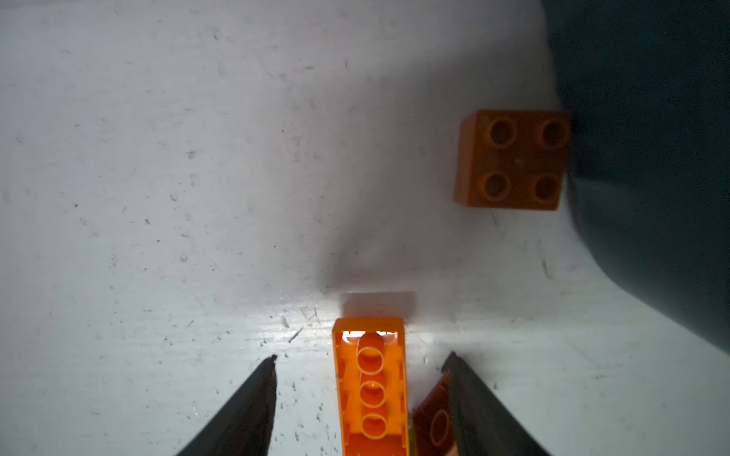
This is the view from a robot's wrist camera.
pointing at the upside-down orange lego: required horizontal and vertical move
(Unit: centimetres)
right 0.5; down 3.0
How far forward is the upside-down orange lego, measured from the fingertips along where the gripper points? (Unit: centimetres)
1.1
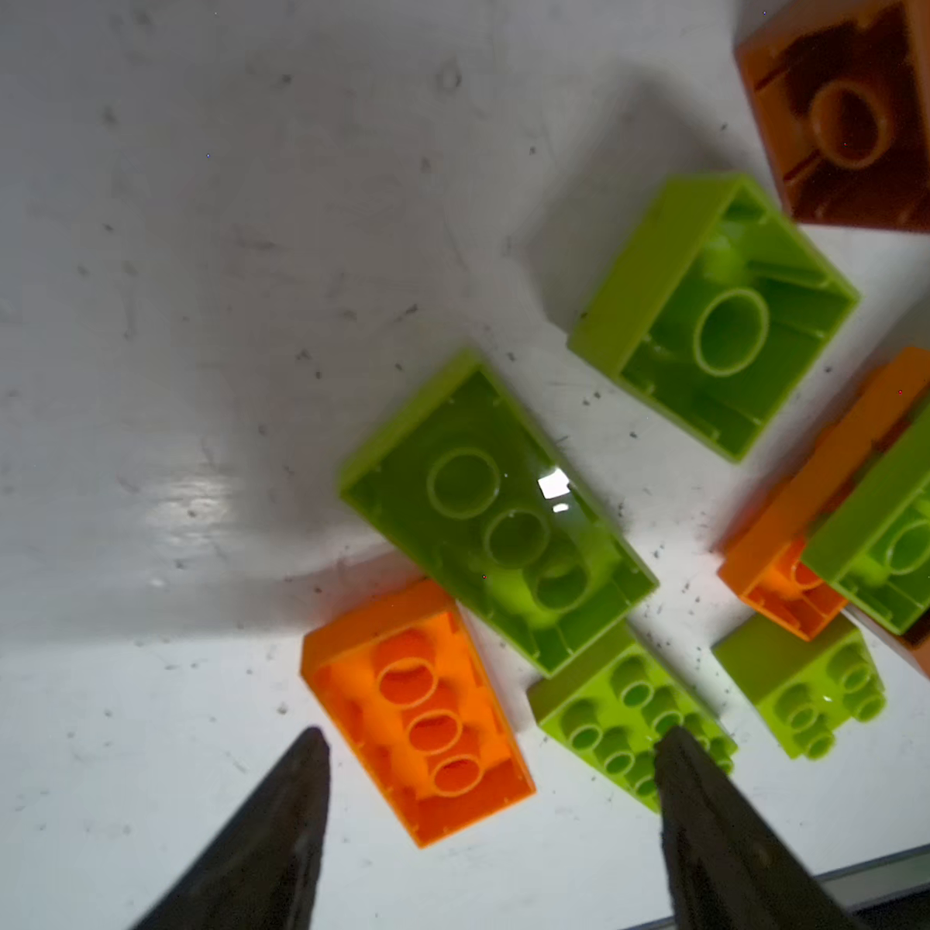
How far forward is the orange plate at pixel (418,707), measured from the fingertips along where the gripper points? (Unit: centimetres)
1.8
